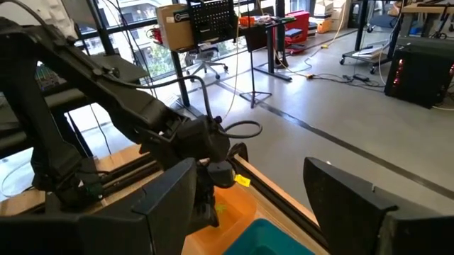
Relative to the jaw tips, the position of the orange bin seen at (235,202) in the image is lower.
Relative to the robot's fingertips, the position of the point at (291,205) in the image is lower.
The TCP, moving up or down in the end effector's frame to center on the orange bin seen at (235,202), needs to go 29 cm down.
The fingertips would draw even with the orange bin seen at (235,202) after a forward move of 33 cm.
